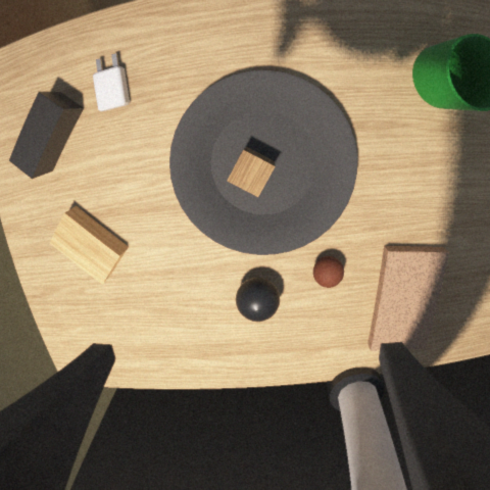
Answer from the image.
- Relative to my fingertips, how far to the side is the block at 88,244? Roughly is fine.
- 23 centimetres to the left
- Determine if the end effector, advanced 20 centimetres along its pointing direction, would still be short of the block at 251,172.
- yep
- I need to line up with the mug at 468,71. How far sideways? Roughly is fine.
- 25 centimetres to the right
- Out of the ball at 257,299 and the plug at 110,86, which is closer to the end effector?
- the ball
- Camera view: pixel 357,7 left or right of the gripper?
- right
